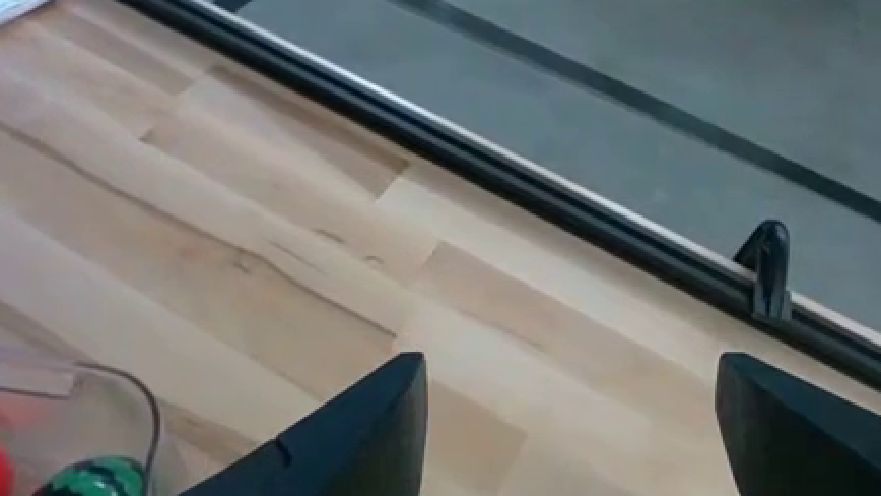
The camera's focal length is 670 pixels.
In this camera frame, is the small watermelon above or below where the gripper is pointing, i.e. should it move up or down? down
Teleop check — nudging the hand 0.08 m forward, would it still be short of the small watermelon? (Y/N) Y
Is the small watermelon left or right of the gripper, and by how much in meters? left: 0.193 m
